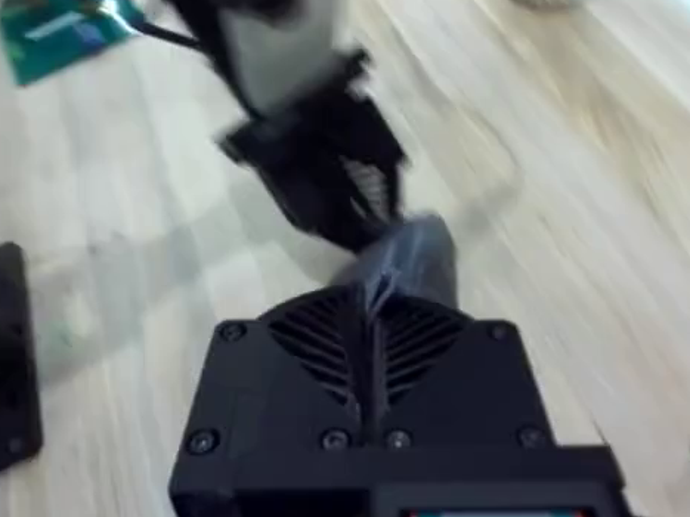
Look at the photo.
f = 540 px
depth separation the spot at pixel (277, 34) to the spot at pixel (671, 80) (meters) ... 0.225
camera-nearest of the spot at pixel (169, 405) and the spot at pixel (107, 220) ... spot at pixel (169, 405)
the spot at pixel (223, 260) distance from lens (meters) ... 0.477
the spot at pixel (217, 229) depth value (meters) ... 0.493
